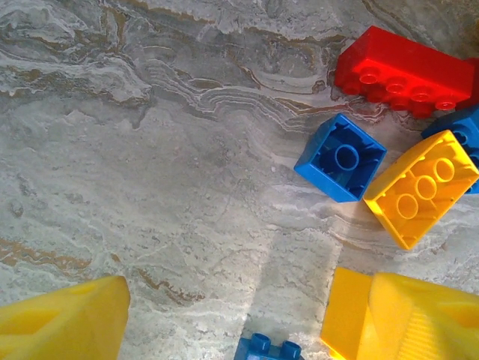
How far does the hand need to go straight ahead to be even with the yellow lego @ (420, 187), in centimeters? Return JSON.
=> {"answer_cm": 7.1}
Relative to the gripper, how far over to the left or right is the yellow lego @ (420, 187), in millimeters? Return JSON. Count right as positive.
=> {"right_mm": 93}
